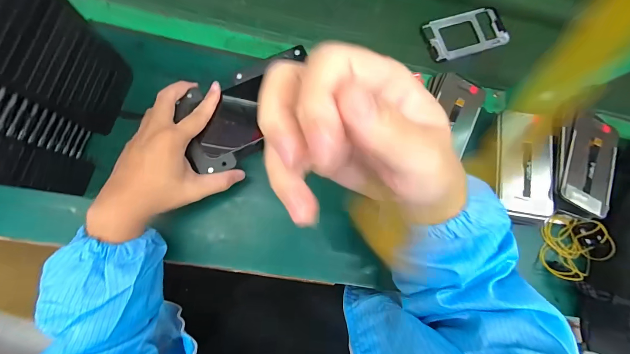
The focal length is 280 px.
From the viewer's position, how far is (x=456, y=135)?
0.437 metres

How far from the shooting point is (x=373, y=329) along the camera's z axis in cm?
31.3

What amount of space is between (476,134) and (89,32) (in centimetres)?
52.0

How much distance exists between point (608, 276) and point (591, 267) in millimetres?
24

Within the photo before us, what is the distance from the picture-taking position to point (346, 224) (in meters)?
0.432

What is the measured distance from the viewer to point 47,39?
10.38 inches

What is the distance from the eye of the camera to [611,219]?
1.460ft

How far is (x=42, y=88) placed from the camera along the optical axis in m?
0.271

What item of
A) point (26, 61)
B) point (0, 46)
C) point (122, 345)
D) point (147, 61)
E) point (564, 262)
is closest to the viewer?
point (0, 46)

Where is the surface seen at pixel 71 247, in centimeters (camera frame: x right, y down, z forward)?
(-23.2, 6.7, 27.0)

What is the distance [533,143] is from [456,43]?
21.3cm

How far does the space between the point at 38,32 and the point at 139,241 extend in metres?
0.209

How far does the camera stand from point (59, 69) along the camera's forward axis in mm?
284

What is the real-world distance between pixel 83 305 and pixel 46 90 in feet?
0.683

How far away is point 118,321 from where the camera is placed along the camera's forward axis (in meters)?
0.275

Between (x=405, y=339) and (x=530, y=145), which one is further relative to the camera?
(x=530, y=145)

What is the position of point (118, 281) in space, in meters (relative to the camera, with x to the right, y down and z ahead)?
(-0.185, 0.098, 0.267)

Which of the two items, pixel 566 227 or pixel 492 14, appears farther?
pixel 492 14

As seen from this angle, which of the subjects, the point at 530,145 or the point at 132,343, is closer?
the point at 132,343

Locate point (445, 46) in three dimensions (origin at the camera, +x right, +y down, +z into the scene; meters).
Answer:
(0.227, -0.227, 0.493)

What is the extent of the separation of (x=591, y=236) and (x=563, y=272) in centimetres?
7.5

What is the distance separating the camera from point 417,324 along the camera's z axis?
282mm

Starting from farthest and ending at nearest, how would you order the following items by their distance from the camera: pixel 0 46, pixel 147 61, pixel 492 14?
pixel 492 14, pixel 147 61, pixel 0 46
